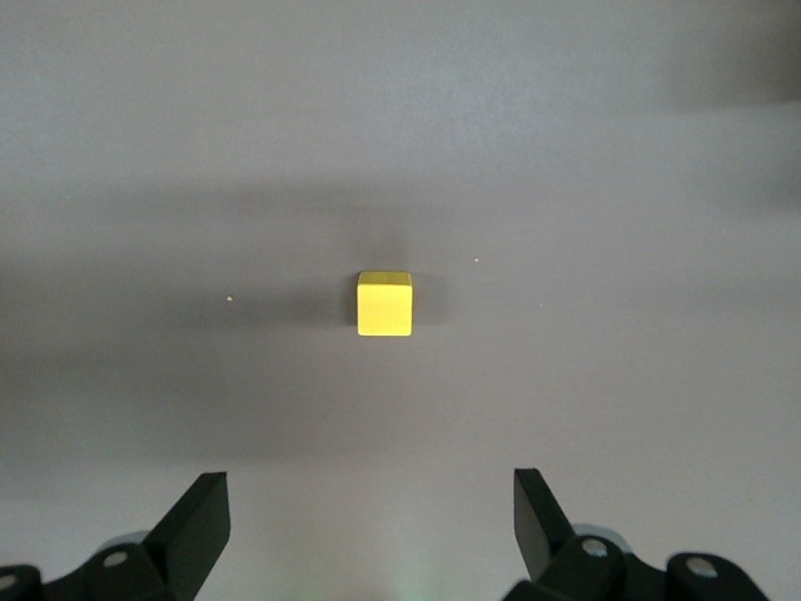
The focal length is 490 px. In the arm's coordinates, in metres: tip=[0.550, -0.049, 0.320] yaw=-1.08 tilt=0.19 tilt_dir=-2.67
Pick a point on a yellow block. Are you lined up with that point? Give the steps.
Yellow block: pixel (382, 291)
Spot straight below the gripper: (389, 263)
Gap right in the image ≈ -0.006 m
Gap up in the image ≈ -0.015 m
Image right, in the arm's axes = (cos(yaw), sin(yaw)) = (cos(-1.08), sin(-1.08)) = (0.471, -0.882)
Image up, in the arm's axes = (-sin(yaw), cos(yaw)) = (0.882, 0.471)
Move = gap right · image right + gap up · image up = -0.006 · (0.471, -0.882) + (-0.015) · (0.882, 0.471) = (-0.016, -0.002) m
New position = tip + move = (0.550, -0.049) + (-0.016, -0.002) = (0.534, -0.051) m
Distance to move = √((-0.016)² + (-0.002)²) = 0.016 m
Lined up (within 0.02 m)? 0.016 < 0.02, so yes
